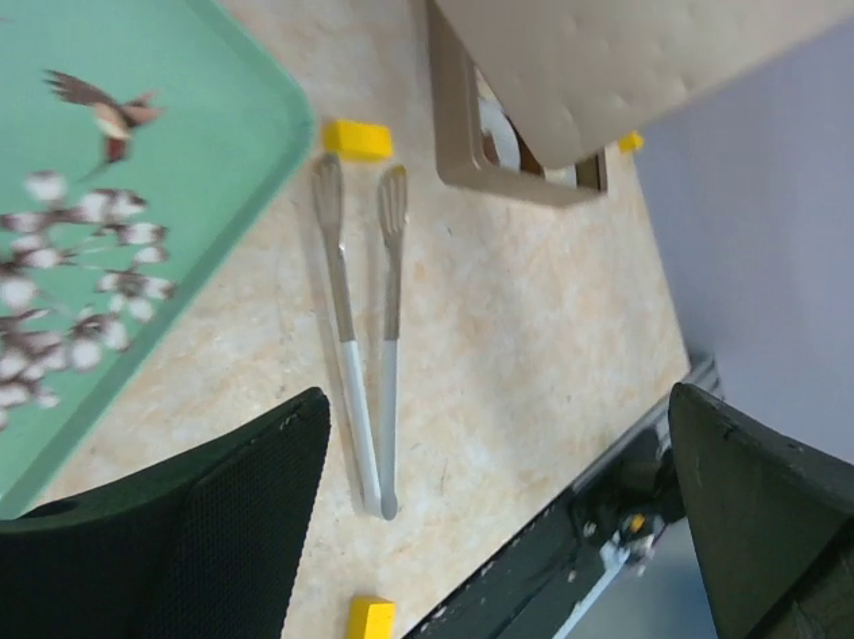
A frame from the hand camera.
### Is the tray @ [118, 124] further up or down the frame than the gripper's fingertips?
The tray @ [118, 124] is further up in the frame.

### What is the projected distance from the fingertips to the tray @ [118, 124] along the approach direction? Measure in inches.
About 10.0 inches, forward only.

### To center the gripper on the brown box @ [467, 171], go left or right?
That's left.

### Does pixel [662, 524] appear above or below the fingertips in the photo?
Pixel [662, 524] appears below the fingertips in the photo.

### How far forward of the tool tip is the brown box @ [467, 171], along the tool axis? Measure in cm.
37.3 centimetres from the fingertips.

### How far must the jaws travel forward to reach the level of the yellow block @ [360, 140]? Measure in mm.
Looks like 337 millimetres.

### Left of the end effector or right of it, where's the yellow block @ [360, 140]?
From what I can see, left.

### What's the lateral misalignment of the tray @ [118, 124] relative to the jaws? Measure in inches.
For the tray @ [118, 124]: 9.6 inches to the left.

